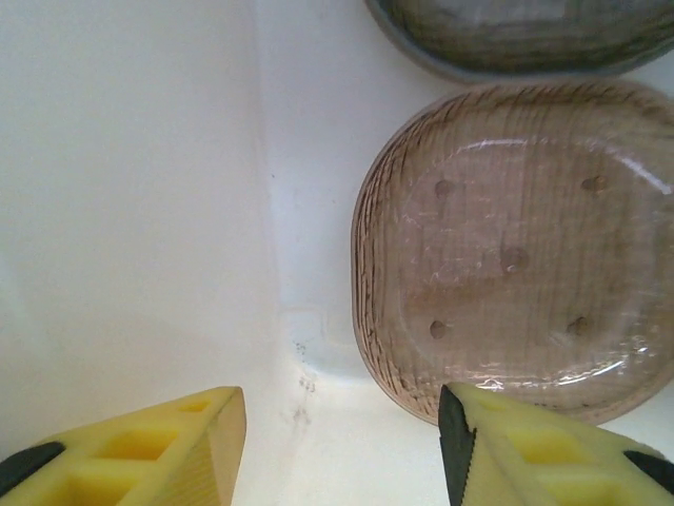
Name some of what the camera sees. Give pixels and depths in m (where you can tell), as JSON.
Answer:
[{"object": "brown-tinted clear plate", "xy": [516, 242]}, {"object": "bin wall", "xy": [126, 211], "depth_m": 0.208}]

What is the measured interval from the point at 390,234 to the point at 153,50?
0.138 metres

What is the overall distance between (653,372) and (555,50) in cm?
15.5

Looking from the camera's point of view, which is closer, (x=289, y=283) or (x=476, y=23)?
(x=476, y=23)

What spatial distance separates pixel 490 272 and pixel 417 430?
0.094m

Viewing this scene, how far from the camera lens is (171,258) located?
21.2 cm

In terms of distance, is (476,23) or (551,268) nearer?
(476,23)

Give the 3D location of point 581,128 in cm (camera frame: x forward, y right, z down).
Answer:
(17.1, 10.4, -5.2)

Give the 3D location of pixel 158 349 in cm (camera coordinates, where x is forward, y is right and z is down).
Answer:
(22.6, -9.5, 5.2)

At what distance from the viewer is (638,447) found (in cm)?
6.3

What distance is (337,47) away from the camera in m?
0.180

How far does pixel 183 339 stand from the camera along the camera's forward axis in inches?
8.80

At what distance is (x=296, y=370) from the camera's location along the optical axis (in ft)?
0.730

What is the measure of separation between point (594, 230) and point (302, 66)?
151 mm

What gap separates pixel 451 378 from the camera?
0.208 m

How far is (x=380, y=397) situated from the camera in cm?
22.0

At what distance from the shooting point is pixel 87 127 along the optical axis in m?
0.200

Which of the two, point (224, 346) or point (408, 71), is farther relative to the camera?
point (224, 346)
